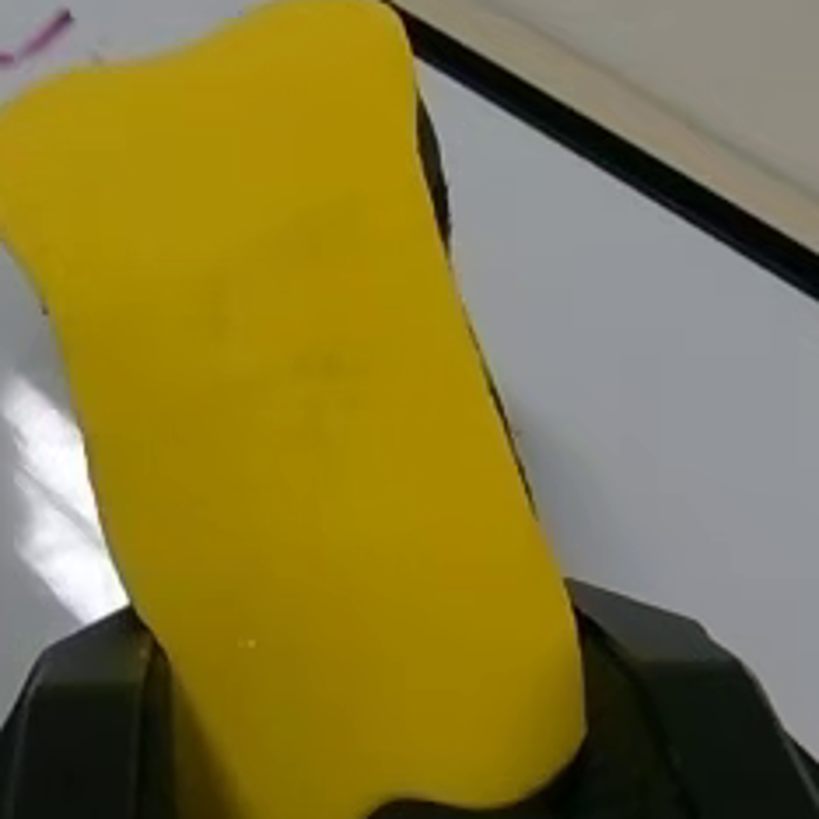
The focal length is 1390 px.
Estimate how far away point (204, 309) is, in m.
0.10
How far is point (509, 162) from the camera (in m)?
0.17
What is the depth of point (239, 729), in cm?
9.0
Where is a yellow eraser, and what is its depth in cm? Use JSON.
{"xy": [211, 208], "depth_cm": 10.4}
